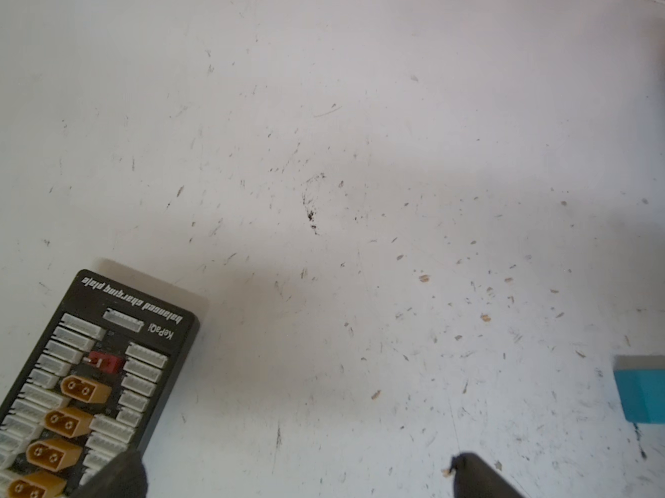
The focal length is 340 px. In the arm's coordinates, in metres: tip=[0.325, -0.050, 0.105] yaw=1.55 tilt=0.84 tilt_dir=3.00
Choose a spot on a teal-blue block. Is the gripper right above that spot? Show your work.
Teal-blue block: pixel (662, 395)
Where the gripper would land: (275, 441)
Offset right in the image ~ 0.233 m
Offset up in the image ~ 0.023 m
Image right, in the arm's axes = (cos(yaw), sin(yaw)) = (cos(1.55), sin(1.55)) = (0.021, 1.000)
Image up, in the arm's axes = (-sin(yaw), cos(yaw)) = (-1.000, 0.021)
Move = offset right * image right + offset up * image up = 0.233 * (0.021, 1.000) + 0.023 * (-1.000, 0.021) = (-0.018, 0.233) m
Goal = tip + move = (0.325, -0.050) + (-0.018, 0.233) = (0.307, 0.183) m
Length of the move = sqrt((-0.018)**2 + 0.233**2) = 0.234 m
Lined up (within 0.02 m)? 0.234 >= 0.02, so no
